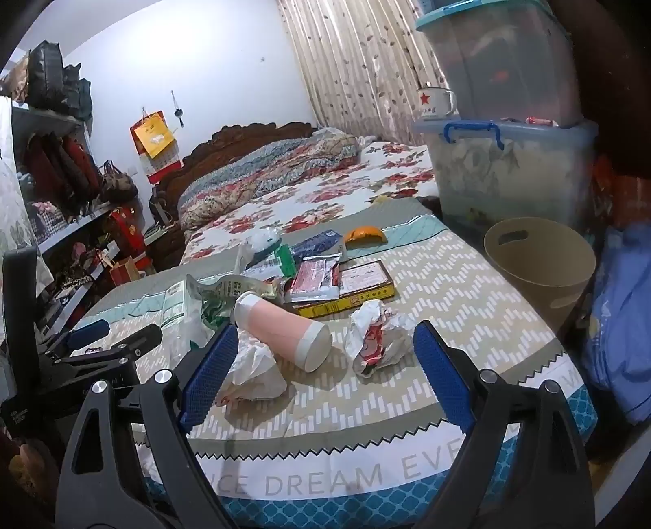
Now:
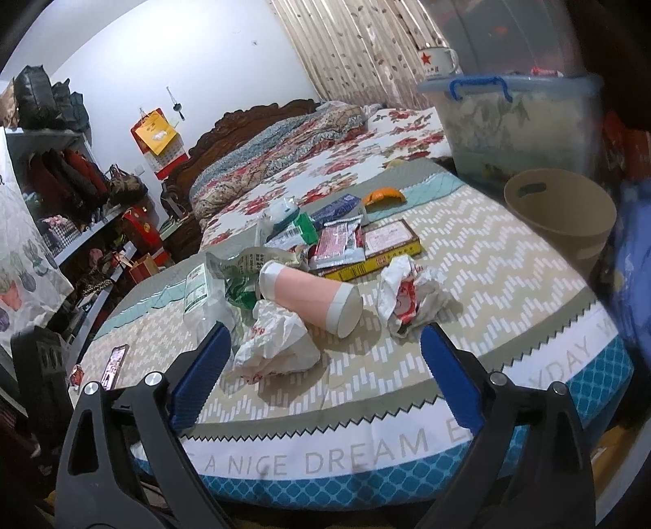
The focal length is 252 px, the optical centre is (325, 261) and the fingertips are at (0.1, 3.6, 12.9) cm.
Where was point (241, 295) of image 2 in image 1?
[216, 319]
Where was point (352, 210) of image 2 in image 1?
[332, 247]
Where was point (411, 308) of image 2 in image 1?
[377, 351]
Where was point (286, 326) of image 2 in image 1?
[256, 356]
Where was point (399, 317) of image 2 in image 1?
[365, 358]
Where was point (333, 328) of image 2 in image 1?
[300, 363]
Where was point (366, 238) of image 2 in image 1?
[342, 276]
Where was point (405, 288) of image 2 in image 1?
[373, 332]
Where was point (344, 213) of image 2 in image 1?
[324, 249]
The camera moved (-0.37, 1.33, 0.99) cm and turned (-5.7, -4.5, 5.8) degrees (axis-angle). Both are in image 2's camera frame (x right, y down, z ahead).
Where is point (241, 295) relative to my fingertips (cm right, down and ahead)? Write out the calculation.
Match in image 1: (216, 319)
Lens distortion: small
Corrected for the turn = (216, 319) rotated by (5.7, 4.5, -5.8) degrees = (245, 301)
Shift in y = 301 - 295 = 6 px, too small to triangulate
Depth ~ 28.4 cm
Right of the camera ~ -9.9 cm
Down from the camera ~ 4.0 cm
Offset = (right, down, depth) - fingertips = (-9.9, 4.0, 28.4) - (0.1, 3.6, 12.9) = (-10.0, 0.4, 15.5) cm
Between the fingers? no
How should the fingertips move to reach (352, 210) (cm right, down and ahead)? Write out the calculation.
Match in image 1: (332, 247)
Lens distortion: small
Corrected for the turn = (332, 247) rotated by (5.7, 4.5, -5.8) degrees = (349, 220)
Shift in y = 220 - 210 = 10 px
Pixels from centre = 220 - 261 = -41 px
Depth = (focal length * move down - pixels from centre * move ahead) / shift = (252 * 1.33 - (-41) * 0.99) / 10 = (335.16 - (-40.59)) / 10 = 375.75 / 10 = 37.6 cm
Right of the camera = (x - centre x) * depth / focal length = (352 - 325) * 37.6 / 252 = 4.0 cm
Down from the camera = (y - centre y) * depth / focal length = (210 - 261) * 37.6 / 252 = -7.6 cm
Offset = (right, down, depth) - fingertips = (4.0, -7.6, 37.6) - (0.1, 3.6, 12.9) = (3.9, -11.2, 24.7) cm
Between the fingers? no
